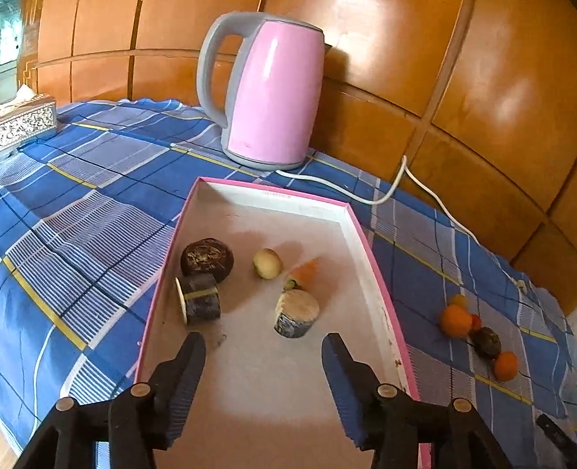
How far apart are the point at column 170, row 100 and the point at column 91, row 117 in real space, point to point? No need to be exact. Say it as you would aloud. twenty-one centimetres
How far apart are the point at column 438, row 86 and the point at column 88, row 231 in real space, point to point? No need to be exact. Say it as you would aloud. sixty centimetres
How far apart are the point at column 220, row 160 and the point at column 182, row 144 in real space, point to point? No need to be exact. Say it as you would aloud. nine centimetres
whether the point at column 170, row 100 is farther from the viewer than the point at column 438, row 86
(Y/N) Y
Report the depth value at the point at column 91, row 117. No need to be exact. Say it as you would aloud. forty-seven centimetres
distance from camera to the point at column 357, row 320? No need to be exact. Say it as you would aloud. twenty-three centimetres
distance camera the point at column 88, row 231
No need to be exact. Say it as you would aloud. twenty-two centimetres
If I'm looking through this camera, how far away is the point at column 220, row 160? No need to be exact. Say it as you would aloud. thirty-nine centimetres
